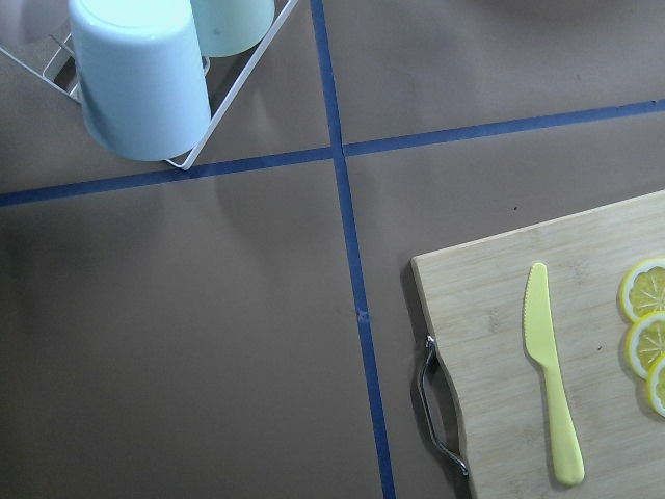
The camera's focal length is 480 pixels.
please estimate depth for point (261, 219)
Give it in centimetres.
38.7
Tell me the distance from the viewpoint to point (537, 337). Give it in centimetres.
37.6
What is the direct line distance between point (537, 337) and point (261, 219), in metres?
0.236
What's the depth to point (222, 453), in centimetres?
38.1
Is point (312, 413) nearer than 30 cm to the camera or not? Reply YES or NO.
NO.
